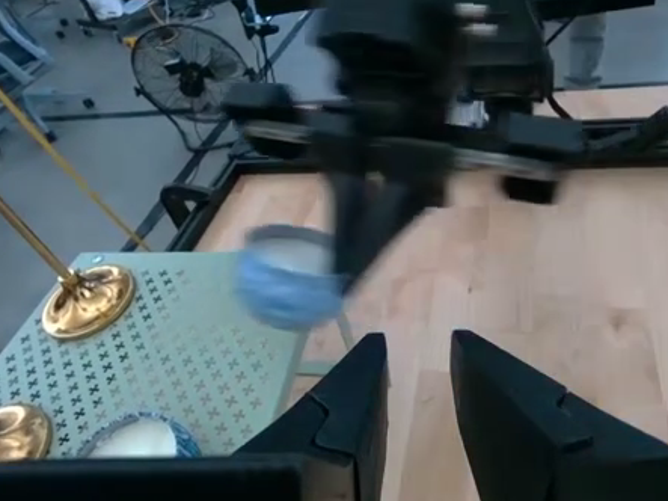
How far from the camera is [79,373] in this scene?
1.050 ft

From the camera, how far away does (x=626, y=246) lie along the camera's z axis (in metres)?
0.452

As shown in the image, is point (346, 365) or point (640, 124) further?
point (640, 124)

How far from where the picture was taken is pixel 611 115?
591 millimetres

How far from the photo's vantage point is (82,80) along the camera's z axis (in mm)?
3567

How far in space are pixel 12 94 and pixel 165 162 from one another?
116.2 cm

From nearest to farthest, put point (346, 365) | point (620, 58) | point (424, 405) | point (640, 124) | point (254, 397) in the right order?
1. point (346, 365)
2. point (254, 397)
3. point (424, 405)
4. point (640, 124)
5. point (620, 58)

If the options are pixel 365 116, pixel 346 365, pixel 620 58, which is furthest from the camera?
pixel 620 58

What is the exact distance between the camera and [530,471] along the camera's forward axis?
63mm

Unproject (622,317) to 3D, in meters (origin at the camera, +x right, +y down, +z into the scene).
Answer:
(0.248, 0.058, 0.400)

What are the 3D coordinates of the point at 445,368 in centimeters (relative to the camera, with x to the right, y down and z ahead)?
(9.6, 10.1, 40.9)

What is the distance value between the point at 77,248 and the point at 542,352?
219.4 cm

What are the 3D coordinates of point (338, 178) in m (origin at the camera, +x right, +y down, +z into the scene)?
(0.003, -0.035, 0.240)

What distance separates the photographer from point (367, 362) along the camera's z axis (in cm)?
8.7

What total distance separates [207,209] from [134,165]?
84.96 inches

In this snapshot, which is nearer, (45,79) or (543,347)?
(543,347)

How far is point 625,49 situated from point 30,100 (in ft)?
11.084

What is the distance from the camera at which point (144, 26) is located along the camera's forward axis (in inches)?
156.48

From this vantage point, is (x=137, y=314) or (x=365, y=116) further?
(x=137, y=314)

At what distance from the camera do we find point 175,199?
0.657 m

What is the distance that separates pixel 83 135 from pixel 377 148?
10.368ft

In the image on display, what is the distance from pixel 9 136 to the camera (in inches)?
125.35

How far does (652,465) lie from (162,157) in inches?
107.37
